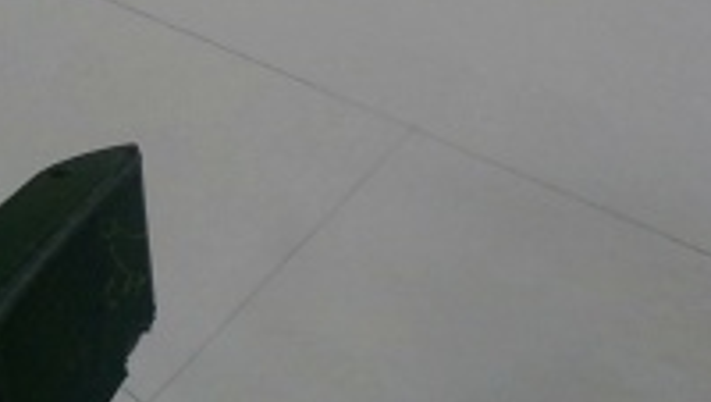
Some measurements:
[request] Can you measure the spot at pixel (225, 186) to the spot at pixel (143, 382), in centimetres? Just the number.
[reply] 5.5
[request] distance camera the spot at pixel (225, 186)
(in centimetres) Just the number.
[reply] 20.1
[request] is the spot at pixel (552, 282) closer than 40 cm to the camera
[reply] Yes.
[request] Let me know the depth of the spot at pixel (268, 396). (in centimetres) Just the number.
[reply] 16.1
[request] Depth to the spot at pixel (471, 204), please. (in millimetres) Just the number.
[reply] 184
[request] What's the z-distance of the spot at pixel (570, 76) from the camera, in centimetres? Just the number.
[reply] 20.7
